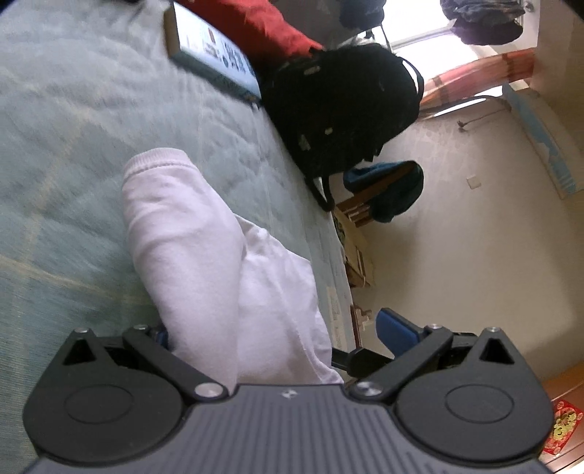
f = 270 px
depth from camera for the spot at (177,317)
[millimetres]
Approximately 115 millimeters.
As seen in the photo, which lies farther from the camera: the spot at (194,104) or the spot at (405,264)?
The spot at (405,264).
I need the actual distance from the spot at (187,214) to the spot at (74,248), not the on-screen one. [millimetres]
Approximately 105 millimeters.
How much farther off is the spot at (88,247) than the spot at (187,214), in millimetres?
Approximately 28 millimeters.
Work out which of the spot at (74,248) and the spot at (152,148) is closer to the camera.
The spot at (74,248).
Work out how far the spot at (88,247) is from the spot at (194,104). [millimetres]
Approximately 288 millimeters.
